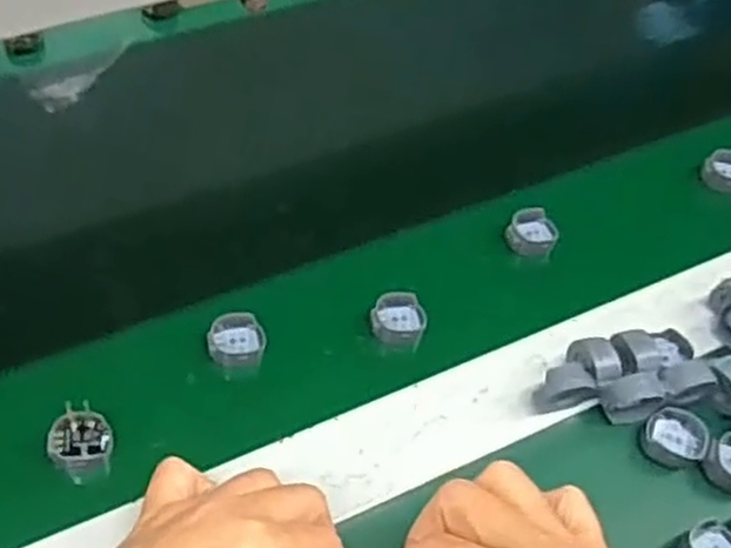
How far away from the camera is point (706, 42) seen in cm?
140.3

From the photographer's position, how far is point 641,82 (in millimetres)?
1429

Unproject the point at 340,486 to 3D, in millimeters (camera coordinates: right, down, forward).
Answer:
(-12, 99, 406)

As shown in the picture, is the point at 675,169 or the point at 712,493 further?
the point at 675,169

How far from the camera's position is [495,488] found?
354mm

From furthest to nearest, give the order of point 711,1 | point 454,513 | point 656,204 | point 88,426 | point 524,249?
1. point 711,1
2. point 656,204
3. point 524,249
4. point 88,426
5. point 454,513

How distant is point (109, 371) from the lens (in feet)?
1.41

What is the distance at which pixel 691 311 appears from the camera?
50.2 centimetres

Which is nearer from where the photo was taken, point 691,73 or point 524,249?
point 524,249

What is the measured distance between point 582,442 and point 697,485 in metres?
0.06

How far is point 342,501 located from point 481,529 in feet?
0.29

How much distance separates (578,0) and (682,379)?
98.9 centimetres

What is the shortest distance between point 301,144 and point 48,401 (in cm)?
70.9

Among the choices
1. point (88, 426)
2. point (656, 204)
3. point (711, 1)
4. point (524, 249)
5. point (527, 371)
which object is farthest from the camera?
point (711, 1)

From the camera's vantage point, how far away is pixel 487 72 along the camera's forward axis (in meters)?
1.25

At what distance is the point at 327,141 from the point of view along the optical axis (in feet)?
3.62

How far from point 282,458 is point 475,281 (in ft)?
0.56

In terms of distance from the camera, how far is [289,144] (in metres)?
1.08

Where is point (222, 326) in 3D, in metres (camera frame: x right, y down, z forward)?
(-0.074, 0.027, 0.450)

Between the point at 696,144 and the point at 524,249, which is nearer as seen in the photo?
the point at 524,249

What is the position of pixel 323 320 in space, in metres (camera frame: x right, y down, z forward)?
(-0.022, 0.025, 0.466)

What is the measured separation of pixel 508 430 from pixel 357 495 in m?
0.08

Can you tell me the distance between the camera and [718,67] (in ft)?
4.64
